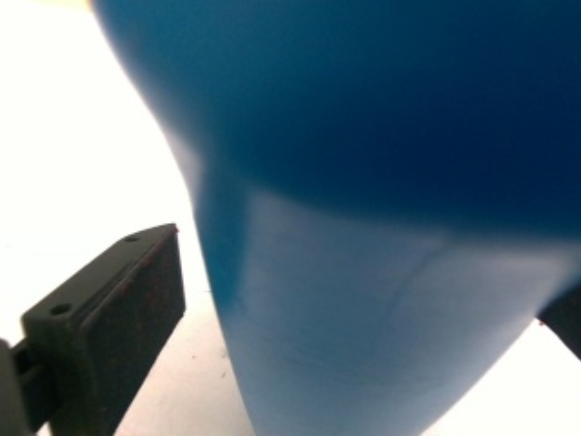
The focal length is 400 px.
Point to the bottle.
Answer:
(373, 300)

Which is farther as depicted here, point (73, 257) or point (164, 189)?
point (164, 189)

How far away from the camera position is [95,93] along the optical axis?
0.264 metres

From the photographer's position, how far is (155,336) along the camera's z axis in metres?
0.080

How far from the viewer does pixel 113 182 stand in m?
0.219

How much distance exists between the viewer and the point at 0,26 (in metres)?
0.311

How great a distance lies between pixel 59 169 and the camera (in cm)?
22.4

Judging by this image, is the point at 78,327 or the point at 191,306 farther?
the point at 191,306

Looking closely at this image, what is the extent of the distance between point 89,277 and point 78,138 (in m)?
0.201

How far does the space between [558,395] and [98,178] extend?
241 millimetres

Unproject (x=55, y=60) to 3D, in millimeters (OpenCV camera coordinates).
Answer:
(-162, -109, 285)

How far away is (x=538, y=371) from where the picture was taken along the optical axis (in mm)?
157

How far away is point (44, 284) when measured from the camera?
0.184 metres

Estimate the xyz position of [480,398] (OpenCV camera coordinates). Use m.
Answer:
(0.076, 0.072, 0.151)

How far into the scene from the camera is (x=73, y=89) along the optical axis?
0.871ft

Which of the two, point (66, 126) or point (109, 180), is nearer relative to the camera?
point (109, 180)

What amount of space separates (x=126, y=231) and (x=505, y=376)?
0.184 metres

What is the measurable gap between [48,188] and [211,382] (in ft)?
0.455
